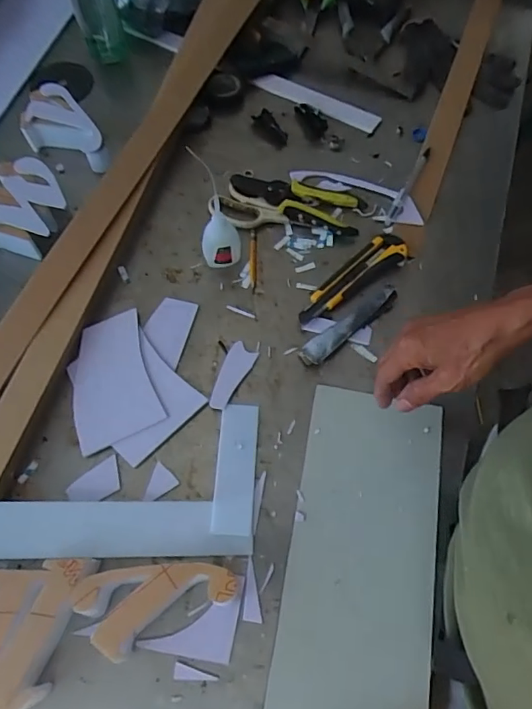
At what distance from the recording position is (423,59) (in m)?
0.793

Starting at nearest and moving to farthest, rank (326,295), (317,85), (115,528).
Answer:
(115,528), (326,295), (317,85)

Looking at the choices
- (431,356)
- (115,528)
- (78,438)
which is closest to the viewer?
(431,356)

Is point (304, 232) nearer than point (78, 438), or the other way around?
point (78, 438)

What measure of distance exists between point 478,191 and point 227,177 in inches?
13.33

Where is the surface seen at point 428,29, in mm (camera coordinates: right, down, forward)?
(257, -515, 799)

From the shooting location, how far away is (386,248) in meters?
0.620

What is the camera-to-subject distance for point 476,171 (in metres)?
0.700

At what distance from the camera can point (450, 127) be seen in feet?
2.383

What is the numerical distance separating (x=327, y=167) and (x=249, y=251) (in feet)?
0.586

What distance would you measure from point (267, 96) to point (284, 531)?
0.598 meters

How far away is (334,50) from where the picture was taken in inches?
30.32

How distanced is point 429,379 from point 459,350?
0.040 m

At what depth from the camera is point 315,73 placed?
761mm

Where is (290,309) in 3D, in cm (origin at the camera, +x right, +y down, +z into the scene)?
(2.9, -5.3, 60.2)

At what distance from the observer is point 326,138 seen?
2.343ft

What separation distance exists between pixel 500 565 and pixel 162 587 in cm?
27.8

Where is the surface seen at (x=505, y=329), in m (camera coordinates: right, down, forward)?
(0.192, -0.021, 0.408)

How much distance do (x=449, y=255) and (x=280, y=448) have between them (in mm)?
326

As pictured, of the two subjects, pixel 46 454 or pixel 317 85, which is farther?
pixel 317 85

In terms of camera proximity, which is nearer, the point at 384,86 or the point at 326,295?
the point at 326,295

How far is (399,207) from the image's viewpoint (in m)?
0.656

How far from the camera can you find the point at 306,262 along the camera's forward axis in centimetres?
62.9
